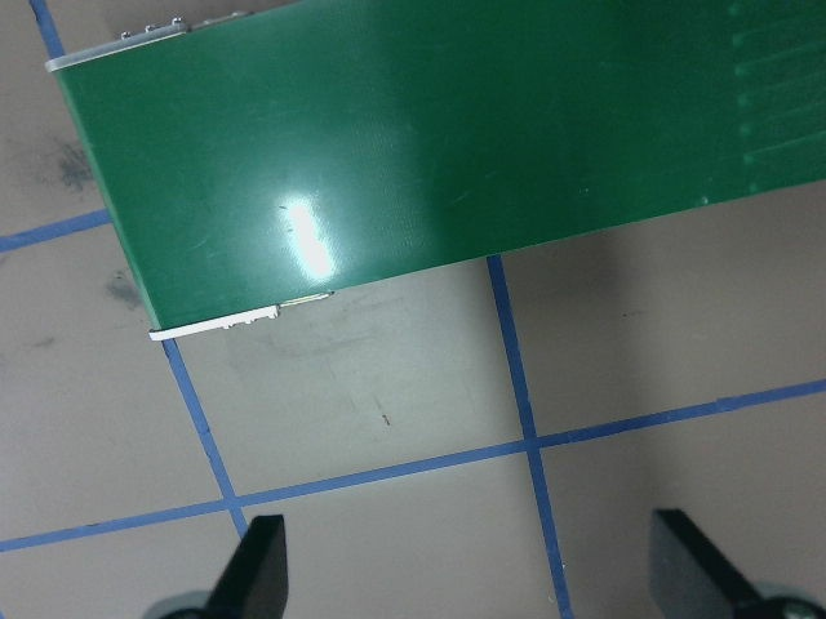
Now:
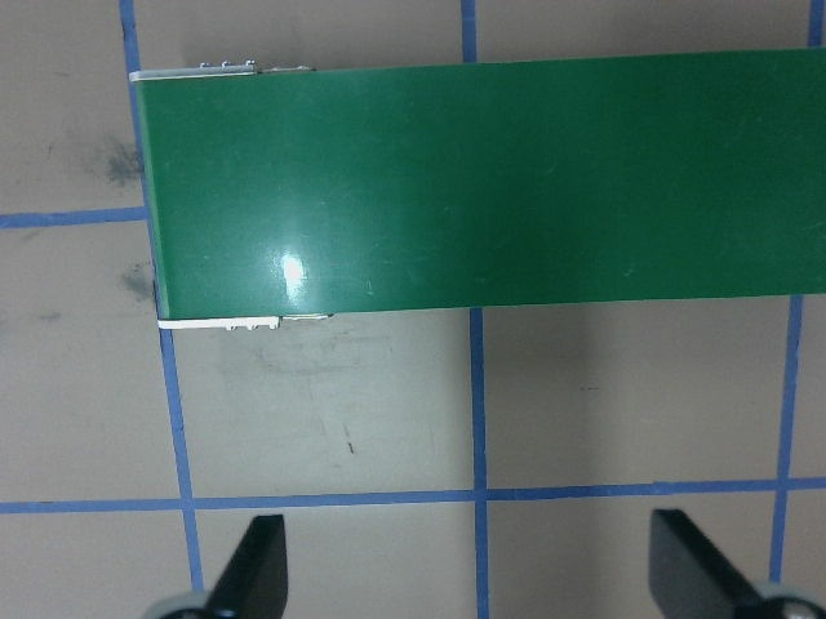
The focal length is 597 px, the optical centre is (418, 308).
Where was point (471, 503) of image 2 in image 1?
[523, 454]
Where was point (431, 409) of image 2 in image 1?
[463, 365]
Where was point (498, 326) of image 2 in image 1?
[520, 265]
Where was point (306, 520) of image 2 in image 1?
[356, 498]
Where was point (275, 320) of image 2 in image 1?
[273, 309]
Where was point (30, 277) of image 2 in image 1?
[13, 306]
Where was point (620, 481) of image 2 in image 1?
[680, 405]
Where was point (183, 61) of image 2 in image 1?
[109, 33]
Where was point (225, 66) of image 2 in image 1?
[149, 31]
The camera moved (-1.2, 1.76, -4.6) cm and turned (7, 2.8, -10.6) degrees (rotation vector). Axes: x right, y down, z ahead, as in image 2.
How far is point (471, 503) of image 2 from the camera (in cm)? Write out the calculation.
Match in image 1: (523, 454)
Lens distortion: small
With the camera's turn undone = (523, 454) rotated by (-7, -2.8, 10.6) degrees = (460, 547)
Shift in y = 547 - 503 = 44 px
Pixels from centre = 547 - 308 = 239 px
Depth = (focal length * move down - pixels from centre * move ahead) / shift = (597 * 1.76 - 239 * (-4.6)) / 44 = (1050.72 - (-1099.4)) / 44 = 2150.12 / 44 = 48.9 cm
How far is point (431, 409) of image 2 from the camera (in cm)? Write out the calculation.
Match in image 1: (463, 365)
Lens distortion: small
With the camera's turn undone = (463, 365) rotated by (-7, -2.8, 10.6) degrees = (416, 444)
Shift in y = 444 - 409 = 35 px
Pixels from centre = 444 - 308 = 136 px
Depth = (focal length * move down - pixels from centre * move ahead) / shift = (597 * 1.76 - 136 * (-4.6)) / 35 = (1050.72 - (-625.6)) / 35 = 1676.32 / 35 = 47.9 cm
